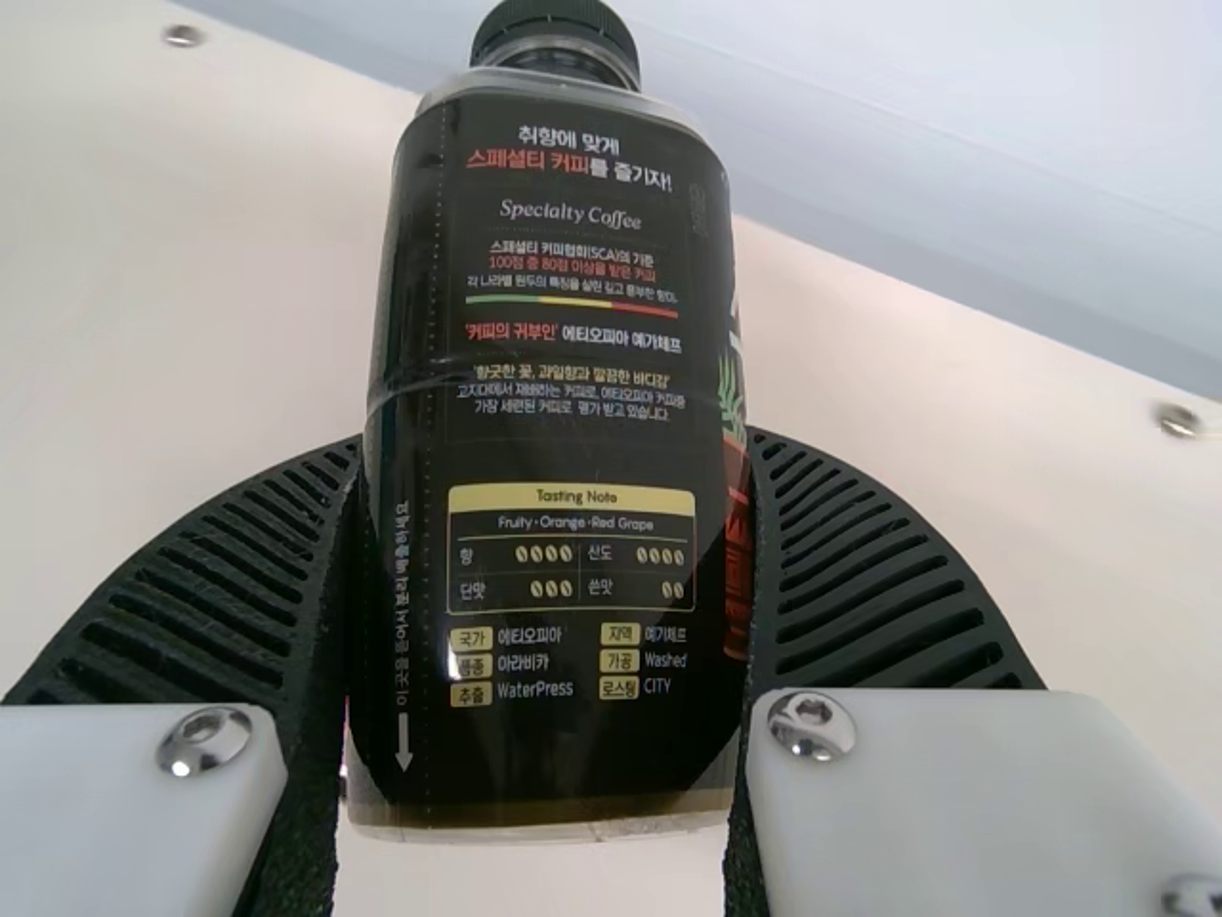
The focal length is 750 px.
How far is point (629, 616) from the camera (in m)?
0.090
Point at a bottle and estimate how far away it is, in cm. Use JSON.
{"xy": [554, 610], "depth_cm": 8.8}
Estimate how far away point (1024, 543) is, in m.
0.239
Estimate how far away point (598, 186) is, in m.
0.104
